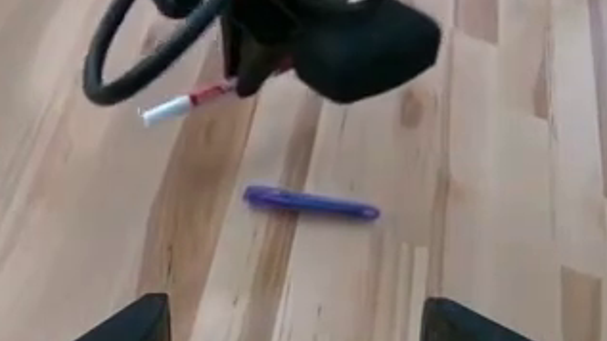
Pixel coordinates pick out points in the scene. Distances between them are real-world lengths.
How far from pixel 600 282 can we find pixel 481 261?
88 mm

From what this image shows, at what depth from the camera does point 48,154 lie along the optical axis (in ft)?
1.20

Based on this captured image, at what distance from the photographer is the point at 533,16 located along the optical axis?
56.5 centimetres

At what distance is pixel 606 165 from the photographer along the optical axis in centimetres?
49.2

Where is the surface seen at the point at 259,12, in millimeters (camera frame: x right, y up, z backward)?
(-22, 77, -311)

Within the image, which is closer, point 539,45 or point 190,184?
point 190,184

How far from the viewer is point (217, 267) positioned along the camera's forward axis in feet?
1.17

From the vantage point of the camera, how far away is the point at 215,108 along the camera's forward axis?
417 mm

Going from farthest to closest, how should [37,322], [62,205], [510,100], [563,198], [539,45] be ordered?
1. [539,45]
2. [510,100]
3. [563,198]
4. [62,205]
5. [37,322]

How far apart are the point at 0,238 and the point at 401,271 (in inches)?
9.36

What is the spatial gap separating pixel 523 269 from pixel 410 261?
3.17 inches

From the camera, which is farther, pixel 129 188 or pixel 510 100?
pixel 510 100

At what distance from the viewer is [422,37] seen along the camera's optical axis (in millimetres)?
304

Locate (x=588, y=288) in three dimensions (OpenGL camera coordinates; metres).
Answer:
(0.190, -0.080, -0.426)

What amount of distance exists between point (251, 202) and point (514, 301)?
0.589ft

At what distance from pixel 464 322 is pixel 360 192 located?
1.049 ft

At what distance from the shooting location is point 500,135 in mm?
479

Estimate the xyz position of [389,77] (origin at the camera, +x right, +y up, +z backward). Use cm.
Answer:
(3.9, 4.2, -29.7)

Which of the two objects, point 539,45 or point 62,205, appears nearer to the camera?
point 62,205

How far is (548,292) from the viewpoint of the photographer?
16.32 inches

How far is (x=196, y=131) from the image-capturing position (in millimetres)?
403

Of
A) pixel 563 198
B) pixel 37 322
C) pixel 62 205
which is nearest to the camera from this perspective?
pixel 37 322

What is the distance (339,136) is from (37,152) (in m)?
0.20
